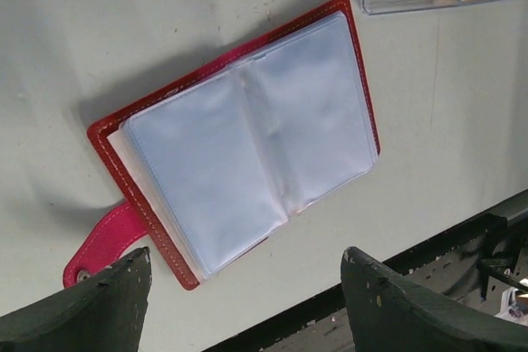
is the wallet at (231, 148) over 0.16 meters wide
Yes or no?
No.

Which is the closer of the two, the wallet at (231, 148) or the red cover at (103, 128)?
The red cover.

